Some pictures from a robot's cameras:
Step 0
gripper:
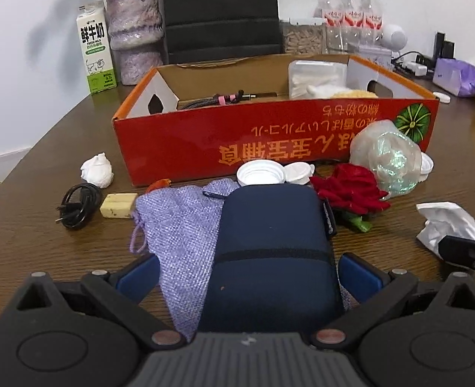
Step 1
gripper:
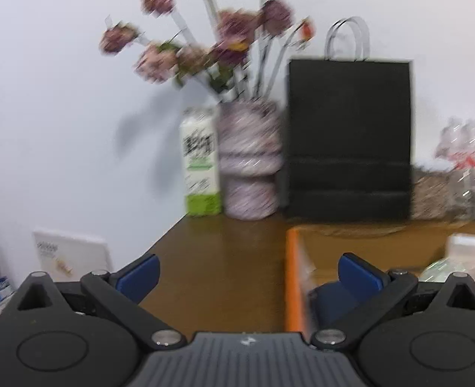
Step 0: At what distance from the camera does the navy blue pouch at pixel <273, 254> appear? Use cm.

approximately 14.9 centimetres

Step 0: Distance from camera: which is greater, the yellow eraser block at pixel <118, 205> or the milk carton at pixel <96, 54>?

the milk carton

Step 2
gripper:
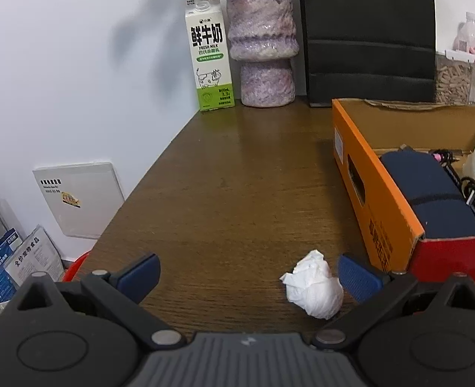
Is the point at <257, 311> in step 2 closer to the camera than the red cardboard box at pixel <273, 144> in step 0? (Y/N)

Y

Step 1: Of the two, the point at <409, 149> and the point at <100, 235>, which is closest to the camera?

the point at <409, 149>

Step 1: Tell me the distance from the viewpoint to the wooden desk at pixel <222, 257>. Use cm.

approximately 43.4 centimetres

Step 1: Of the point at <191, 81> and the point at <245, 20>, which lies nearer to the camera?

the point at <245, 20>

